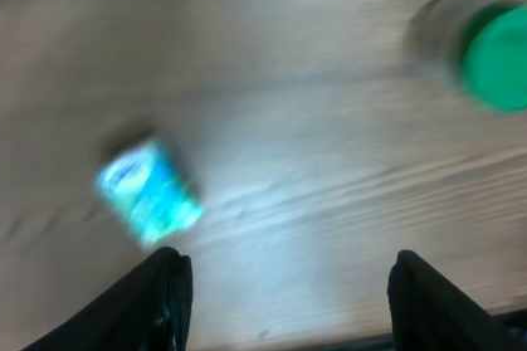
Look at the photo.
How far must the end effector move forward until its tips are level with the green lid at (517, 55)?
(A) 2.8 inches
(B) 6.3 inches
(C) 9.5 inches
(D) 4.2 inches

B

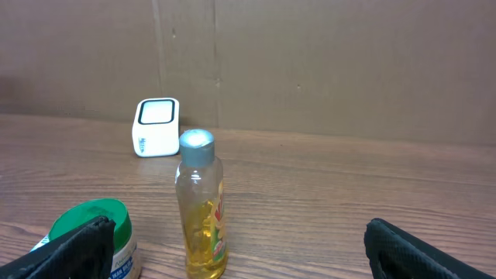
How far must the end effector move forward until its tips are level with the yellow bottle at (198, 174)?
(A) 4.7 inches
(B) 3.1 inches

A

